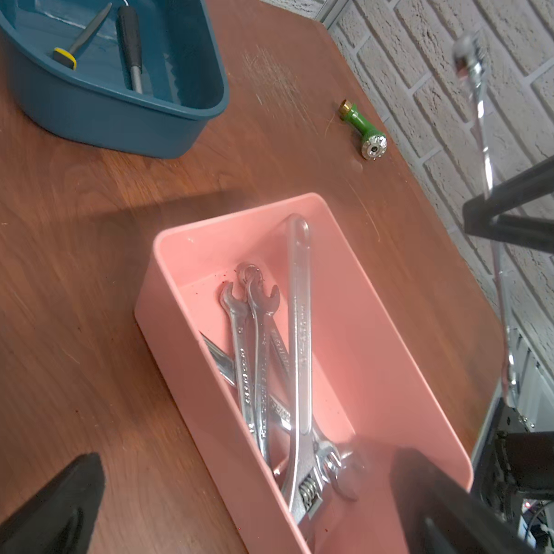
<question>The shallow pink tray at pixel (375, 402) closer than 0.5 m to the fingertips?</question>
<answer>Yes</answer>
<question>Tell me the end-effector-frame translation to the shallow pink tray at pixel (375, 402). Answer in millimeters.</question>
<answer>104 mm to the right; 118 mm down; 128 mm forward</answer>
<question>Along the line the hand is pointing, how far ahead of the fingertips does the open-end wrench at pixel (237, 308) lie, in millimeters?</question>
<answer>157 mm</answer>
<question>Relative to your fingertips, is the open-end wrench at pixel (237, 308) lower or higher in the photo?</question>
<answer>Higher</answer>
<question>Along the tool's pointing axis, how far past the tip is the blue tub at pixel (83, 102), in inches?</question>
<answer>6.8 in</answer>
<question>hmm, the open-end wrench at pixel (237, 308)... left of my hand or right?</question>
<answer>Left</answer>
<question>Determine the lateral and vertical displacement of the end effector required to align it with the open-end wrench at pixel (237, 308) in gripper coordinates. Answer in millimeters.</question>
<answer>13 mm to the left; 49 mm down</answer>
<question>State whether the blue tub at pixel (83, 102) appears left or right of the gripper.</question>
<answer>Left</answer>
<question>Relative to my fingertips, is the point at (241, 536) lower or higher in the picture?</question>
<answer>Lower</answer>
